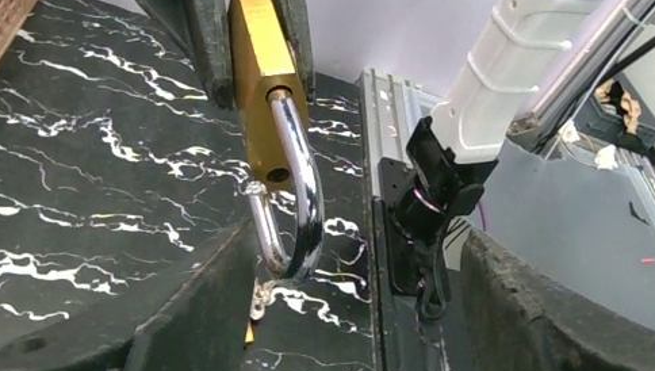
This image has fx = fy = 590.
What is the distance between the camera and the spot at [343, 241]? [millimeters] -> 624 millimeters.
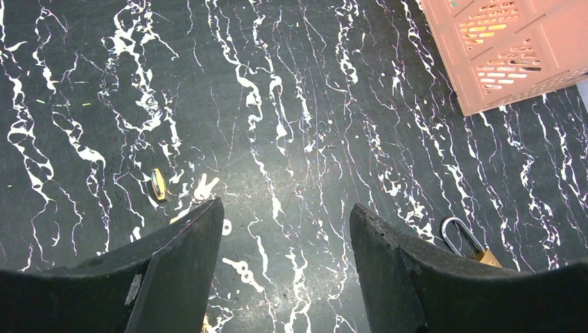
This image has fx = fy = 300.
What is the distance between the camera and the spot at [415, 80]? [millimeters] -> 521 millimeters.
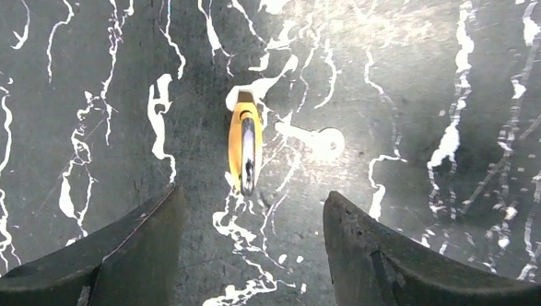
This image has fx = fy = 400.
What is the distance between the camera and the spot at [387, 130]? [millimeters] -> 246 millimeters.
